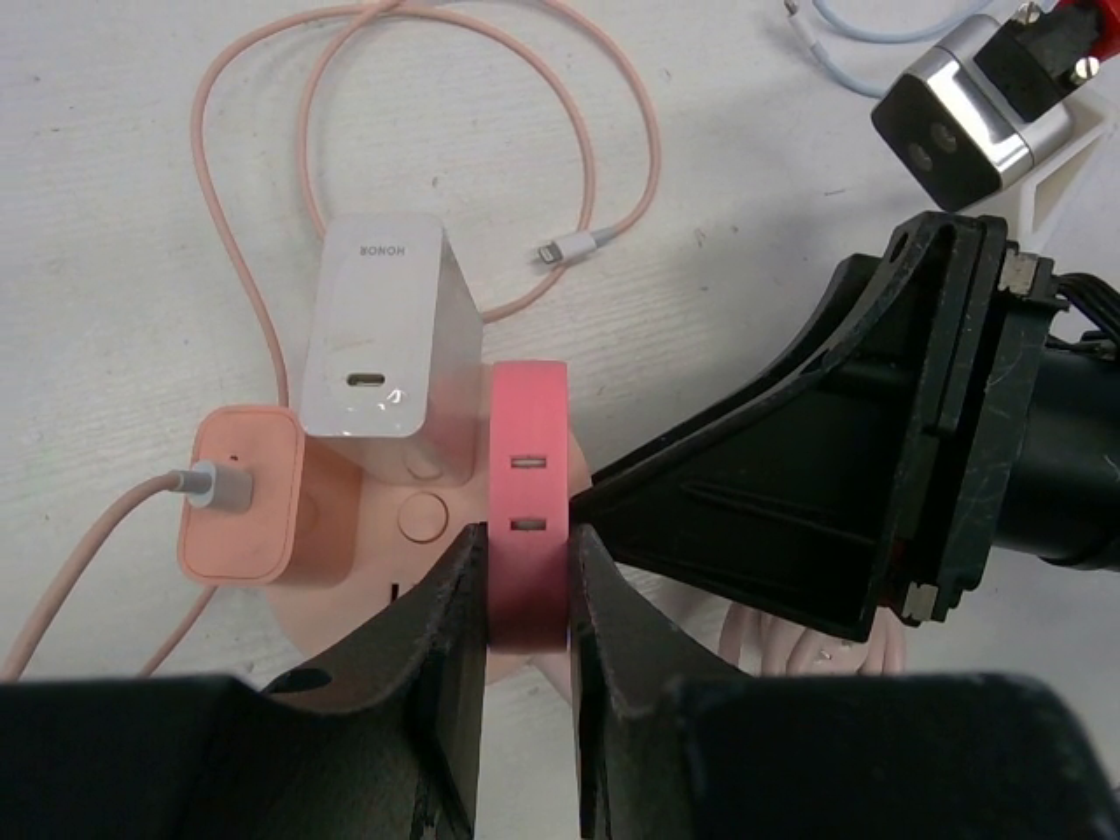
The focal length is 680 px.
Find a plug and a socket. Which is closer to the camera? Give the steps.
Plug: at (527, 473), depth ≈ 13.8 cm
Socket: at (419, 518), depth ≈ 18.4 cm
Depths: 13.8 < 18.4
Answer: plug
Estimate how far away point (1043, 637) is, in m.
0.282
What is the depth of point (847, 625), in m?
0.161
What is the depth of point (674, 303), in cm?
25.9
